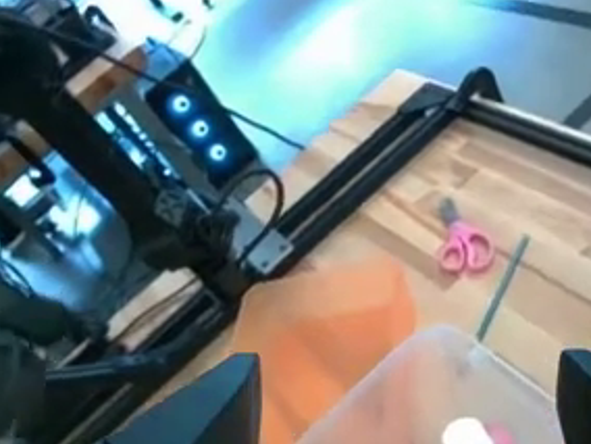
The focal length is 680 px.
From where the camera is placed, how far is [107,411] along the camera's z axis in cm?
82.8

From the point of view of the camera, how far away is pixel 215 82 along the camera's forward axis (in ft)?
11.698

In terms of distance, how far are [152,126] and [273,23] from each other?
1.615m

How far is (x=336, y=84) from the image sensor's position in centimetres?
295.8

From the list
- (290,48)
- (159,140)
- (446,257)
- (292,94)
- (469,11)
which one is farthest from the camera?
(290,48)

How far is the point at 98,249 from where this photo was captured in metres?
2.786

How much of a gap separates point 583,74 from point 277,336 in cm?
183.5

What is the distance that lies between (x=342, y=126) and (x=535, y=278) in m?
0.441

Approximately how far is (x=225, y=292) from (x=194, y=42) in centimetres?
323.2

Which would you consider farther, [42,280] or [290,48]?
[290,48]

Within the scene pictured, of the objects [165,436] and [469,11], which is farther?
[469,11]

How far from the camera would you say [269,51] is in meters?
3.510

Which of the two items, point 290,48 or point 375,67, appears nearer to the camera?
point 375,67

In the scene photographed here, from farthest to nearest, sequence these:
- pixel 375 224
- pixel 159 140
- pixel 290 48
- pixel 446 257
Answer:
pixel 290 48 > pixel 159 140 > pixel 375 224 > pixel 446 257

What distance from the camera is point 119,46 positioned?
1.757 metres

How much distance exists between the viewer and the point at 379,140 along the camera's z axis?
0.917m

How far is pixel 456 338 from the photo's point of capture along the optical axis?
47.3cm

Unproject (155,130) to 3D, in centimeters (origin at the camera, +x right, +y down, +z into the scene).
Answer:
(-45.7, -30.0, 232.8)

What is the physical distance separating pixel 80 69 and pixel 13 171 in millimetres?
306

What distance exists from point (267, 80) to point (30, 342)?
2.862m

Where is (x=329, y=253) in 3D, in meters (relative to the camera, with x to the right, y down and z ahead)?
(0.044, 0.039, 0.842)

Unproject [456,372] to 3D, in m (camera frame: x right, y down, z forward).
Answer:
(0.120, 0.110, 0.486)

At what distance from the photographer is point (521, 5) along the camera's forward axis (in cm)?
266.1
